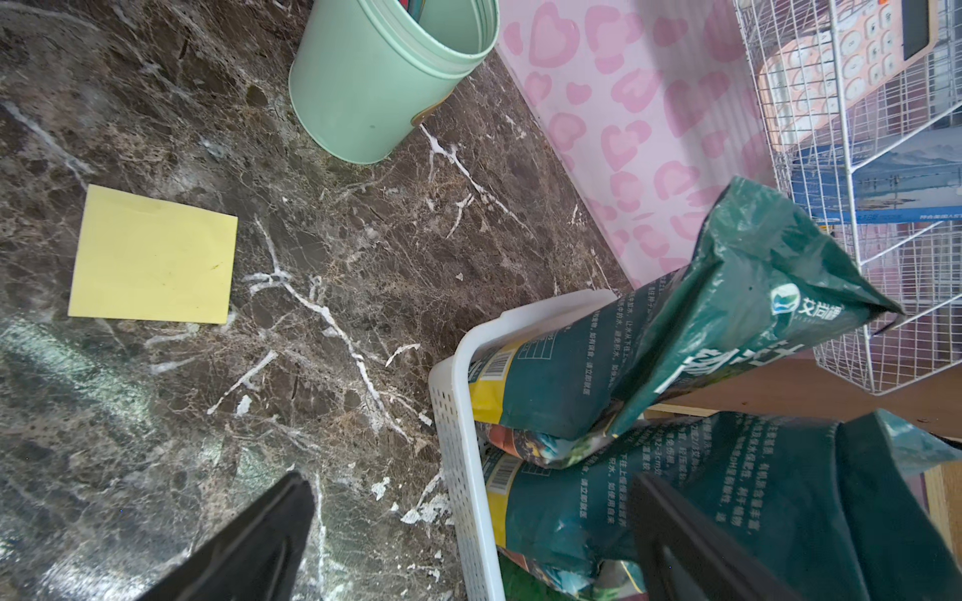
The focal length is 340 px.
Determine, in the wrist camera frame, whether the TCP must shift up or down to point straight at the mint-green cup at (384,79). up
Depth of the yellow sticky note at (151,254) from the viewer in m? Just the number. 0.226
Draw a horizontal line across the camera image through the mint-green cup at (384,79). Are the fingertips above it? no
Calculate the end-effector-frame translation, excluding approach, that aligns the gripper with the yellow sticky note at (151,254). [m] 0.214 left; 0.012 up
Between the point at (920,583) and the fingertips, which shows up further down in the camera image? the point at (920,583)
